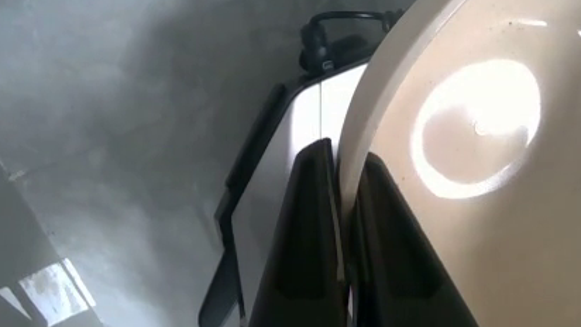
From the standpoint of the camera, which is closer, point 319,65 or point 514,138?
point 514,138

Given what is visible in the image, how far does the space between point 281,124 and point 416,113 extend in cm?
29.1

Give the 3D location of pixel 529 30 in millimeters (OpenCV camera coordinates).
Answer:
(78, -44, 151)

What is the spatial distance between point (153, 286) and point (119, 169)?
0.646 feet

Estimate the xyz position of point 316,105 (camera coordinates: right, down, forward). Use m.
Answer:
(0.024, -0.056, 0.445)

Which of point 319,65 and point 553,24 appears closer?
point 553,24

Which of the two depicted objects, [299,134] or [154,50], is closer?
[299,134]

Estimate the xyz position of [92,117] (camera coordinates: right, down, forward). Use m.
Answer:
(-0.273, -0.062, 0.642)

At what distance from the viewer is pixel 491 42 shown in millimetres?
152

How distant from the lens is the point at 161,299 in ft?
2.418

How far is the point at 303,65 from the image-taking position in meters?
0.486

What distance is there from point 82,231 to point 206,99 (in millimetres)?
267

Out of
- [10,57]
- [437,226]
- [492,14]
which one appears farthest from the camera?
[10,57]

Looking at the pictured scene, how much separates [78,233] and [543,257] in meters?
0.657

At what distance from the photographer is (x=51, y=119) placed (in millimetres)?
632

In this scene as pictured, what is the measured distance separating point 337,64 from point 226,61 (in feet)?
0.799

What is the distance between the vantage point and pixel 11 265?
0.559 meters

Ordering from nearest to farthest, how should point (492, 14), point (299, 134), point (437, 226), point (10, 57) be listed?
point (492, 14) → point (437, 226) → point (299, 134) → point (10, 57)

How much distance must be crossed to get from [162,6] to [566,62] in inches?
22.13

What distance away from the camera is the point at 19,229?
608 mm

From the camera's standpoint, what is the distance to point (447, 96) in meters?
0.162

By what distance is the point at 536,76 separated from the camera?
0.538 ft

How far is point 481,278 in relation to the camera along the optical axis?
0.166m
